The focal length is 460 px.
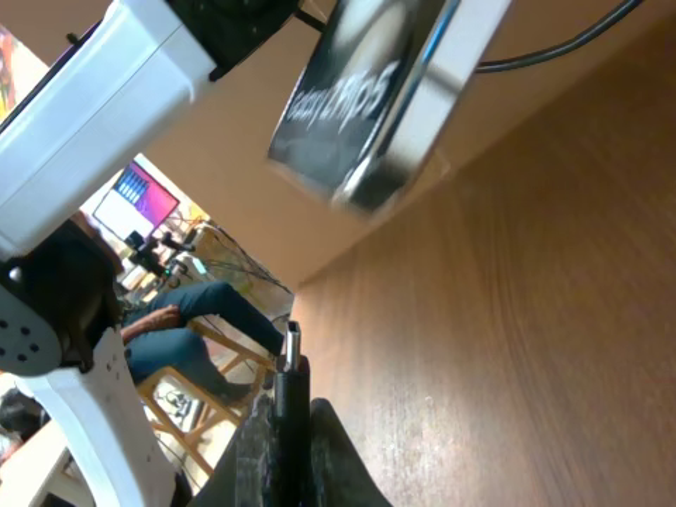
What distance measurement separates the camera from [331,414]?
0.273ft

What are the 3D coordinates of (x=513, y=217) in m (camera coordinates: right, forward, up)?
(0.219, 0.593, 0.045)

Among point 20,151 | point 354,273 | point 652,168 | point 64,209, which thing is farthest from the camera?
point 354,273

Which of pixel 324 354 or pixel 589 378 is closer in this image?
pixel 589 378

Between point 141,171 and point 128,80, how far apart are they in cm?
233.2

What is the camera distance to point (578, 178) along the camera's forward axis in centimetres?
55.5

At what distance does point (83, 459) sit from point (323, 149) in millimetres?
389

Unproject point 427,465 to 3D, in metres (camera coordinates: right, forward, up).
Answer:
(0.082, 0.428, -0.195)

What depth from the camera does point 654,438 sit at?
0.322 meters

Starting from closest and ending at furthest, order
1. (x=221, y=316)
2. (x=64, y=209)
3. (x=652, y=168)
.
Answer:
1. (x=64, y=209)
2. (x=652, y=168)
3. (x=221, y=316)

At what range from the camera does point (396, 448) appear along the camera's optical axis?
0.467m

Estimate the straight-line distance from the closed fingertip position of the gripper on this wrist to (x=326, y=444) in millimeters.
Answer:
25

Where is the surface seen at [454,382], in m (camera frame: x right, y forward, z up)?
(0.117, 0.476, -0.131)

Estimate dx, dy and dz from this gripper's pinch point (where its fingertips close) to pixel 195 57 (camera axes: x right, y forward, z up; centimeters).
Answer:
(-6.0, 11.9, 12.9)

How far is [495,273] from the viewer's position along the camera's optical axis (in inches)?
21.39

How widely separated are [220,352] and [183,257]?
71.0 cm

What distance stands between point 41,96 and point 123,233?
2.424m

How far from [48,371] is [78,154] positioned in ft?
0.485

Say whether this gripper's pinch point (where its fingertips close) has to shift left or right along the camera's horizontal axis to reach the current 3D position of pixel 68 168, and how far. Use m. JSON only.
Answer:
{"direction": "left", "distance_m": 0.139}

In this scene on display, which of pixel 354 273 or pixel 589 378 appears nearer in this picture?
pixel 589 378

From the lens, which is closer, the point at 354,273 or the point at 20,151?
the point at 20,151

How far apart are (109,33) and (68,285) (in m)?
0.170

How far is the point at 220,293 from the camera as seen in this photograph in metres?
1.766

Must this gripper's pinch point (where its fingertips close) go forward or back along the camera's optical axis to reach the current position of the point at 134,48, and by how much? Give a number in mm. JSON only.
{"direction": "forward", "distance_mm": 116}

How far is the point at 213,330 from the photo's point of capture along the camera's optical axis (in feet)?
6.232

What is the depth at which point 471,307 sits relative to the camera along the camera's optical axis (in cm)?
53.5

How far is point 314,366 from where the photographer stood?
68.7 cm
